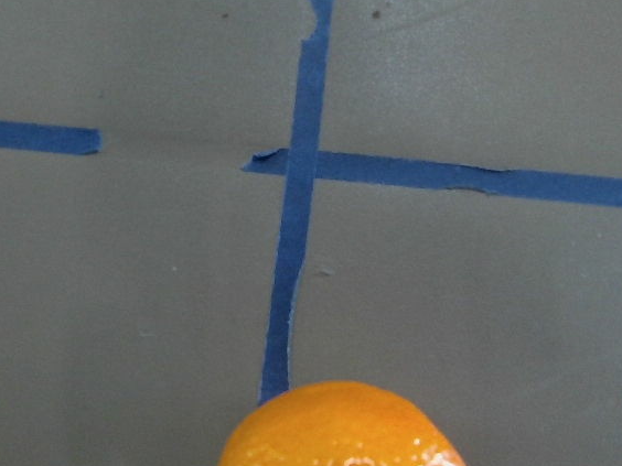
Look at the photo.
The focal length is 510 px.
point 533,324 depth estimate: 17.2cm
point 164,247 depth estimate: 17.6cm
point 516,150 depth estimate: 18.0cm
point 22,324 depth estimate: 17.4cm
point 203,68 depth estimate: 18.4cm
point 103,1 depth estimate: 18.8cm
